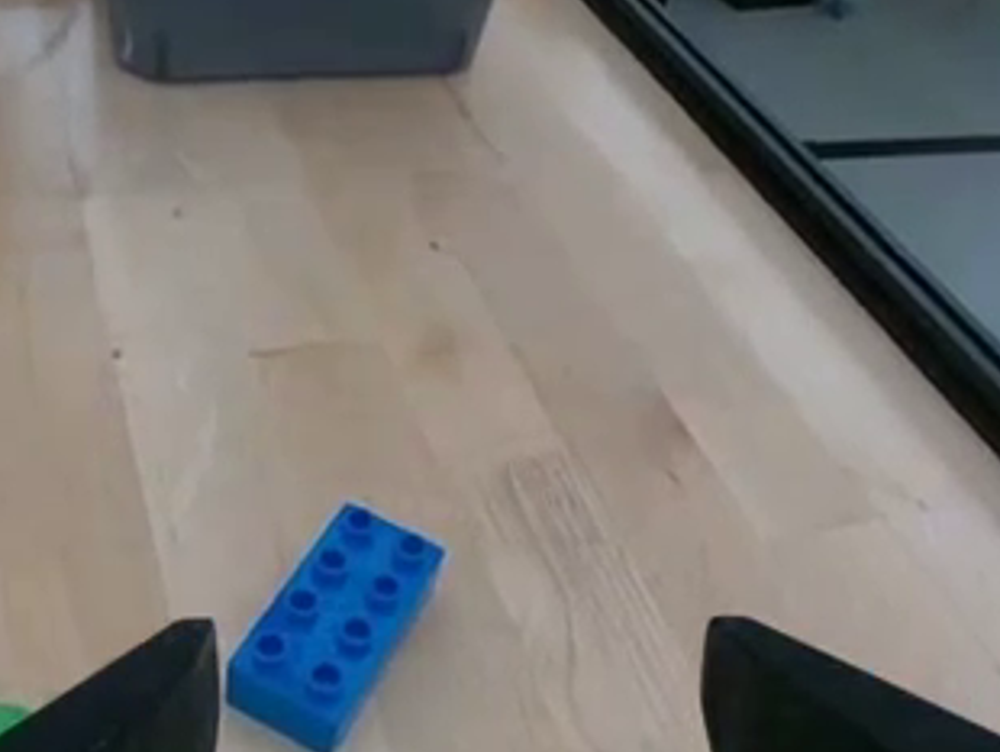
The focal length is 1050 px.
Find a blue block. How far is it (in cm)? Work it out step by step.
Pixel: (337, 621)
Edge pixels: (271, 726), (392, 521)
Size in pixels = √((392 - 271)² + (726 - 521)²) = 238 px
Real size ≈ 6.5 cm
Depth = focal length · real size / size in pixels = 1050 · 6.5 / 238 = 28.7 cm
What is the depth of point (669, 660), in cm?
29.3
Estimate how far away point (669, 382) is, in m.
0.37
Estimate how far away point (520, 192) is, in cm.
44.2
